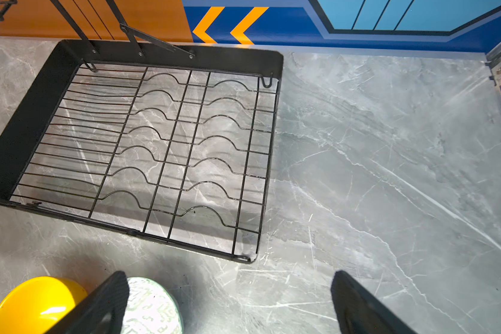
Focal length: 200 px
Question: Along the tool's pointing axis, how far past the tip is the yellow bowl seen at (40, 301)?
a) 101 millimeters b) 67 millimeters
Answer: a)

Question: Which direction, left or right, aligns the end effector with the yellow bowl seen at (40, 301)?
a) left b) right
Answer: a)

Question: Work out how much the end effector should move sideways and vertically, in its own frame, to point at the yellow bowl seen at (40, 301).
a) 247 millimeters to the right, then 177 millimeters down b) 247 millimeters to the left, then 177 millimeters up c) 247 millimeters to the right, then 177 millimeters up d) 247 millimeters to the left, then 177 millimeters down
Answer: d)

